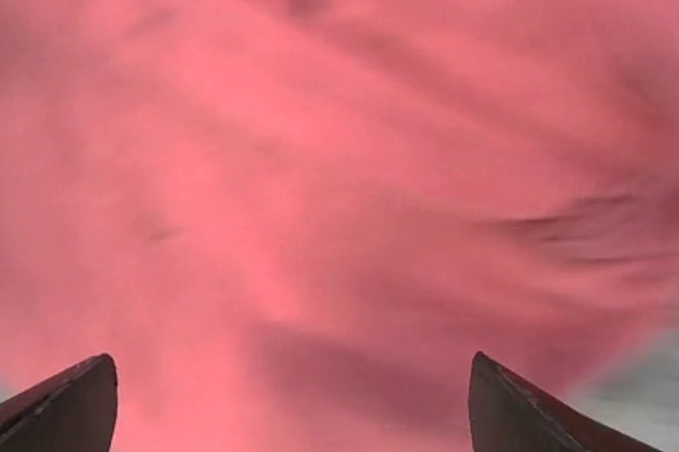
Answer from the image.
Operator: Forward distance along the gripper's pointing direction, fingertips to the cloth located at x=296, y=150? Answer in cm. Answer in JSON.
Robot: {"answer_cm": 8.1}
